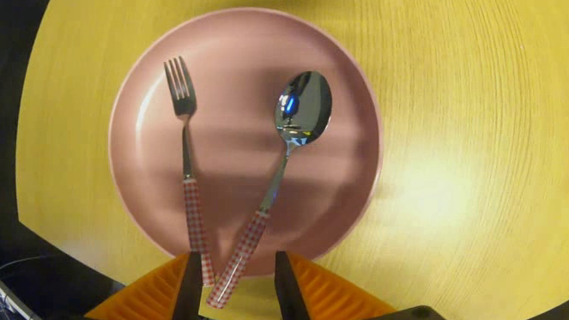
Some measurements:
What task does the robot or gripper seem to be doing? Handling cutlery at a table
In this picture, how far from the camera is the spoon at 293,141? Roughly 19.6 centimetres
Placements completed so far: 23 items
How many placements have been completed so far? 23 items
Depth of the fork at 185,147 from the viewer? Roughly 21.4 centimetres
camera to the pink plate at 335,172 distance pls Roughly 19.5 centimetres
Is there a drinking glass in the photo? No, there is no drinking glass in view.
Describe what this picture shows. A pink plate holding a fork and a spoon with checkered handles sits on a yellowish wooden table, with black and orange gripper fingers at the bottom edge.
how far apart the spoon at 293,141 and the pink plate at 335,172 Roughly 3.9 centimetres
